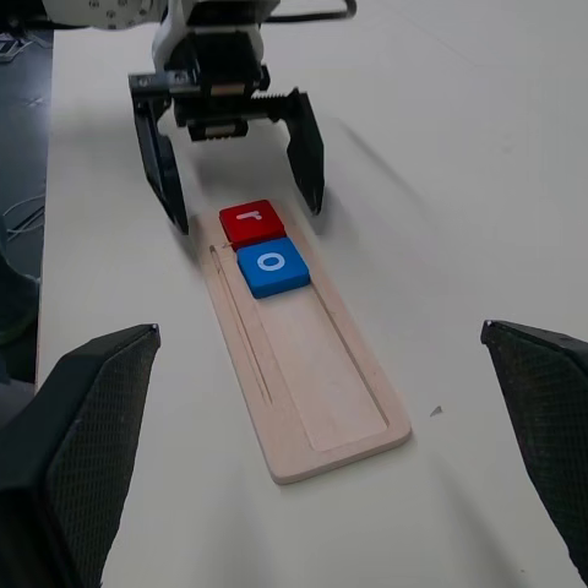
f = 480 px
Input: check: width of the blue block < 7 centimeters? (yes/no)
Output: yes
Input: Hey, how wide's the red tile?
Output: approx. 3.1 centimeters
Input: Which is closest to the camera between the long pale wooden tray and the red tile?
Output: the long pale wooden tray
